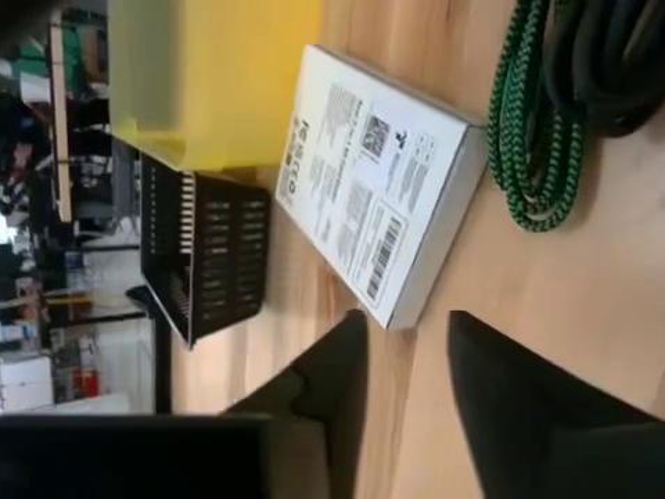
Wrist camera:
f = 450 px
Let me know whether the point at column 481, row 463 is farther from the camera than 0.064 m.
Answer:
yes
checking depth order, the point at column 460, row 349 or the point at column 119, row 189 nearer the camera?
Answer:
the point at column 460, row 349
What's the distance from my viewpoint to the point at column 119, row 151 (metres)? A rough figure will do.
Answer:
2.7 m
From the camera, how far is the point at column 215, row 410 (metres)? A rough figure will do.
Answer:
0.4 m
I'd like the distance from the camera to the point at column 25, row 194. (in metres) A rough figure will do.
Answer:
2.7 m
what is distance of the point at column 101, row 191 to the camera
(in metres) A rough figure will do.
Answer:
2.7 m
